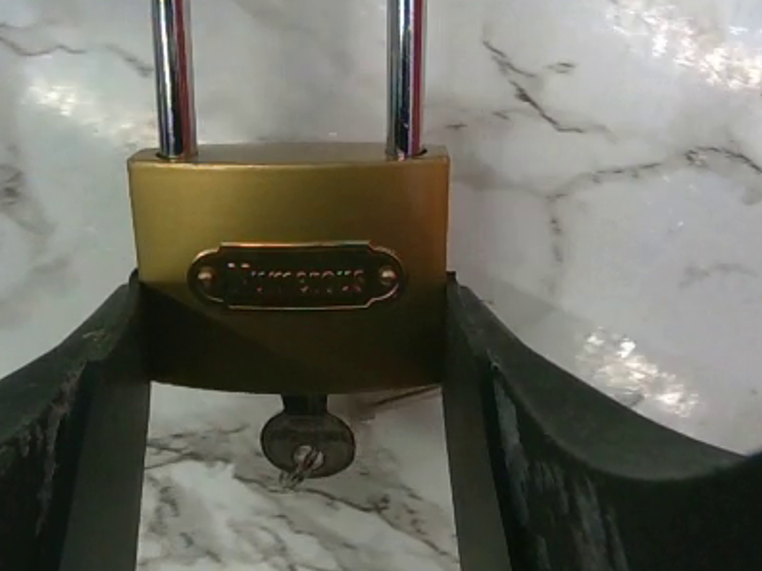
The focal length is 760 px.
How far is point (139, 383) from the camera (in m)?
0.126
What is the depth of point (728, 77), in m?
0.154
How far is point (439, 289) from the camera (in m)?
0.135
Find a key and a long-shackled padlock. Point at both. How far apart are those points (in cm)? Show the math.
Key: at (304, 441), depth: about 14.9 cm
Long-shackled padlock: at (293, 258), depth: about 13.1 cm
Difference across the image: about 3.8 cm
Depth difference = 14.9 - 13.1 = 1.8 cm
Total distance = sqrt(difference across the image^2 + depth difference^2) = sqrt(3.8^2 + 1.8^2) = 4.2 cm
